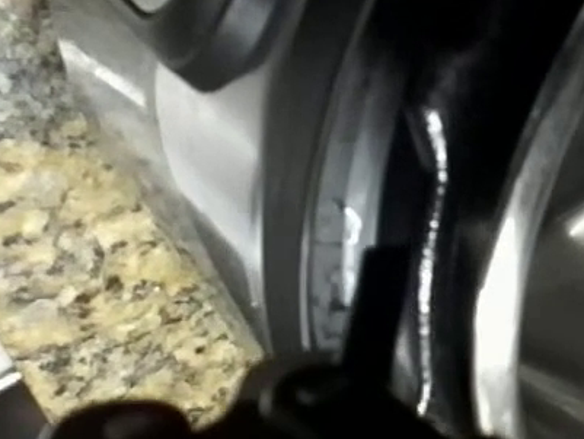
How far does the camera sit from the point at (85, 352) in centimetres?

About 40.5 centimeters

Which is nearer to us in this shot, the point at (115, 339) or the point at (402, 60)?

The point at (402, 60)

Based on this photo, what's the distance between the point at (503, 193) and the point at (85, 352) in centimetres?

About 27.1 centimeters

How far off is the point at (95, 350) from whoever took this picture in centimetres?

About 40.7 centimeters

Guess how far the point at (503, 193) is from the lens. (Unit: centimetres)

About 16.0 centimeters

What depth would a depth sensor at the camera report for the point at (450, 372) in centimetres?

About 18.0 centimeters

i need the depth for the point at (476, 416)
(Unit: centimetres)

About 18.1 centimeters

